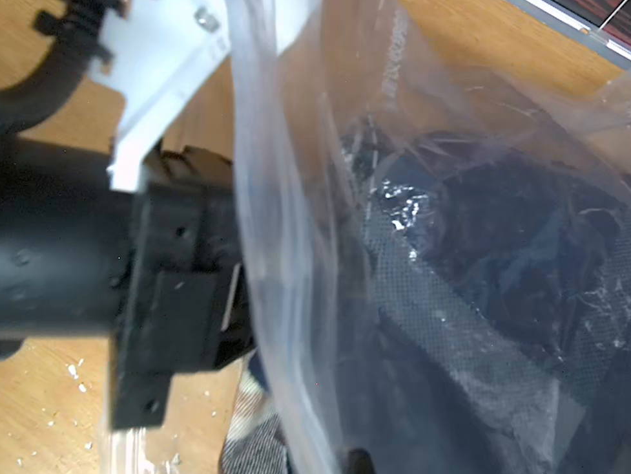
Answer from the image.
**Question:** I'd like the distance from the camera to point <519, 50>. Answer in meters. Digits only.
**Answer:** 0.47

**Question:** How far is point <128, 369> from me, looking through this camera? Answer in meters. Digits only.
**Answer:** 0.13

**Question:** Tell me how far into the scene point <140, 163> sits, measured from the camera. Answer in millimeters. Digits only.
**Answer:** 129

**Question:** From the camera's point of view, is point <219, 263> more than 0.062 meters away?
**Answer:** yes

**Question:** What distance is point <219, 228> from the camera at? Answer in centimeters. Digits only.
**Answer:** 13

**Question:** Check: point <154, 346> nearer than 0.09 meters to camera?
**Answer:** no

